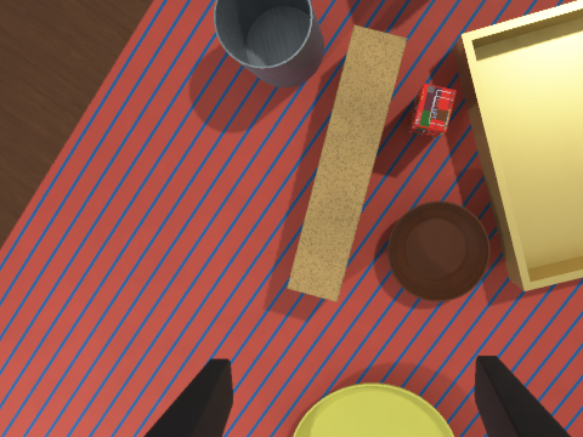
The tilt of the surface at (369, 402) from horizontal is 0°.
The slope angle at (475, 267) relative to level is 53°.
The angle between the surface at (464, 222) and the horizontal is 50°.
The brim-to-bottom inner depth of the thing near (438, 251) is 2.2 centimetres.
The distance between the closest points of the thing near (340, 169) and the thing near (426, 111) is 2.1 centimetres.
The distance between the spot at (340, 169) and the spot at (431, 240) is 12.3 centimetres.
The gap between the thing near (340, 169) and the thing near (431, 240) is 3.0 centimetres.
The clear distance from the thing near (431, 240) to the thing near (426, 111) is 5.7 centimetres.
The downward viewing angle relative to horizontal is 79°.
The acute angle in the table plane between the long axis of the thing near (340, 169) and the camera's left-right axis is 76°.
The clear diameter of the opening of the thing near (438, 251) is 8.8 centimetres.
